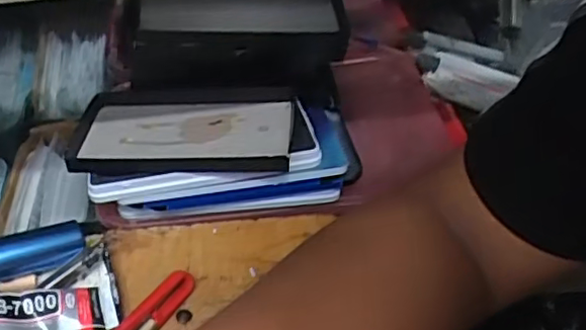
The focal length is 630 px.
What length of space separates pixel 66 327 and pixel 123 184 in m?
0.12

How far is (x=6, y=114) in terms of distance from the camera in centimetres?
69.4

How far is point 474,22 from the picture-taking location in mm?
802

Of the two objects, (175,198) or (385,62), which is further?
(385,62)

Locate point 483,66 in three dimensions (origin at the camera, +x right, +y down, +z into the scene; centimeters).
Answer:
(17.6, -9.3, 66.9)

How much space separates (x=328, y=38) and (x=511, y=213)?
0.733ft

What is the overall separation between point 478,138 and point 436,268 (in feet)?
0.25

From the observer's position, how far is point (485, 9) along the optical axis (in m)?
0.79

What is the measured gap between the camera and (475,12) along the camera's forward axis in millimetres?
793

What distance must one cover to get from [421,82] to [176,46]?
0.818 feet

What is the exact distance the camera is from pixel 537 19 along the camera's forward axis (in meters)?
0.66

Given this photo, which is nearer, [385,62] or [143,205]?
[143,205]

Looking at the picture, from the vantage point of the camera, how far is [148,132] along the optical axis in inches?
20.00

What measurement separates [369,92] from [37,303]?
0.37 metres

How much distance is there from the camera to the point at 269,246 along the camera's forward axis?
0.46 m

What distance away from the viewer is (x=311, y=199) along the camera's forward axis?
51.0 centimetres

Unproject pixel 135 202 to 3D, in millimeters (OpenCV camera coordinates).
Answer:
(-122, 29, 475)

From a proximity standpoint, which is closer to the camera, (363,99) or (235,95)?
(235,95)

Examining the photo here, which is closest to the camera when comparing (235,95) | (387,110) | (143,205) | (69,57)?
(143,205)

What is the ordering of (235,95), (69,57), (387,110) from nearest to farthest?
(235,95) → (387,110) → (69,57)

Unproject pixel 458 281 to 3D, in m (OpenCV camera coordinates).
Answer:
(0.087, 0.064, 0.364)

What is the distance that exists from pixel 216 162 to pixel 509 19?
0.45 meters

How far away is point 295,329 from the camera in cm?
31.7
